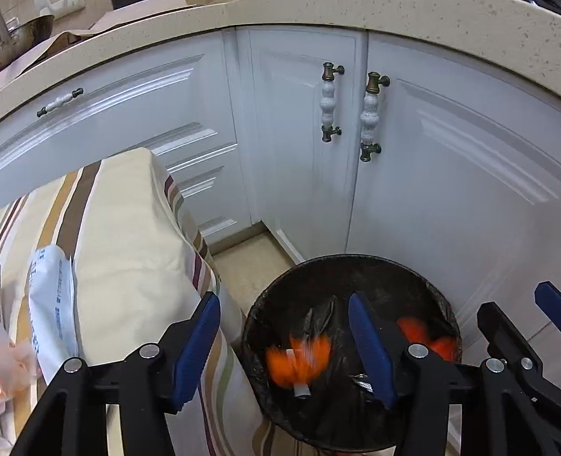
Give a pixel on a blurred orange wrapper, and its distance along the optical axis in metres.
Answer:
(297, 363), 0.339 metres

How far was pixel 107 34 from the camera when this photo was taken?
1.182ft

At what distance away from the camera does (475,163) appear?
8.53 inches

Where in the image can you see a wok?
(12,44)

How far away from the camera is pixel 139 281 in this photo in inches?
6.39

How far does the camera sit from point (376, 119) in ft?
0.948

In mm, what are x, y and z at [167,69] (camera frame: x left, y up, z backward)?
(250, 348, -497)

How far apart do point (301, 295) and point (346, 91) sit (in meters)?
0.289

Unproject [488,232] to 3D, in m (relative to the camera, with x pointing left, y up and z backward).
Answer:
(-0.218, -0.005, -0.230)

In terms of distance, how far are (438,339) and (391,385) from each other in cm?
31.4

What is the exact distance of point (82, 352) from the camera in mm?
122

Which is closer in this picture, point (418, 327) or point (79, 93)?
point (418, 327)

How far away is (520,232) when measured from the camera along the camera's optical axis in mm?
192

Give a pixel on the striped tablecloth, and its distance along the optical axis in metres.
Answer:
(128, 226), 0.203 metres

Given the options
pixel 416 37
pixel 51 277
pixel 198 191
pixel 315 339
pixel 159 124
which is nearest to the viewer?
pixel 51 277

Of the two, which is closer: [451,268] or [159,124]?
[451,268]

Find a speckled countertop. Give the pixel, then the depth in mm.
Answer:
(373, 3), 194 mm

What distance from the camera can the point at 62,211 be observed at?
9.12 inches

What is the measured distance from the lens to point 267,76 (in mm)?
493

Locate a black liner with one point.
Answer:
(373, 271)

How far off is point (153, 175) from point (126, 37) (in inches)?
15.20

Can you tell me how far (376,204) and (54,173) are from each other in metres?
0.676
